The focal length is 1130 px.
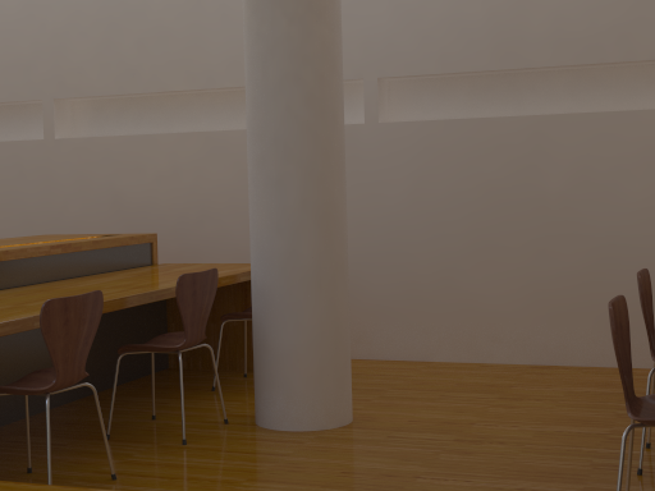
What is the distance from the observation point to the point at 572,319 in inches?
247

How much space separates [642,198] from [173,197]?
110 inches

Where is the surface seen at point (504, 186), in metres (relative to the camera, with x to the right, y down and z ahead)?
(0.98, -0.33, 6.36)

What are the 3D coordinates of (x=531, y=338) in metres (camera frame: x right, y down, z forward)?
(1.13, 0.51, 6.36)

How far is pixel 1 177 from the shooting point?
747cm

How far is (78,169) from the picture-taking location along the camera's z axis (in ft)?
23.8

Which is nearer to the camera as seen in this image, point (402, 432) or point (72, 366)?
point (72, 366)

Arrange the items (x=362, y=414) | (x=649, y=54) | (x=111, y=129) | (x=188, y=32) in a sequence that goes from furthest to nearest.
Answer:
(x=111, y=129) > (x=188, y=32) > (x=649, y=54) > (x=362, y=414)

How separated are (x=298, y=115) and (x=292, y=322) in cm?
87

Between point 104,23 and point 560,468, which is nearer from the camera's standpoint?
point 560,468

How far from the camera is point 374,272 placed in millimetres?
6641

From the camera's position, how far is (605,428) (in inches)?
187

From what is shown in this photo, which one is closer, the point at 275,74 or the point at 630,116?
the point at 275,74

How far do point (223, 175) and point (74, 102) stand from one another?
130 centimetres

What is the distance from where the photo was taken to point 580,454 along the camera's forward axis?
432 cm

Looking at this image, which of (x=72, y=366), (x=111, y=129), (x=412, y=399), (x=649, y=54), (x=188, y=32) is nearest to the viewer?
(x=72, y=366)

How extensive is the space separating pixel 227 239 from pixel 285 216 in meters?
2.23

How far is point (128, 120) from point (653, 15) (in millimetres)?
3320

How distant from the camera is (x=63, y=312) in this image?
3762 millimetres

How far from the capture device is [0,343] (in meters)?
5.02

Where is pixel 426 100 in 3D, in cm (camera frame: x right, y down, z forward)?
(58, -86, 670)

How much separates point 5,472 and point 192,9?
358 cm

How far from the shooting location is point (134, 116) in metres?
7.35
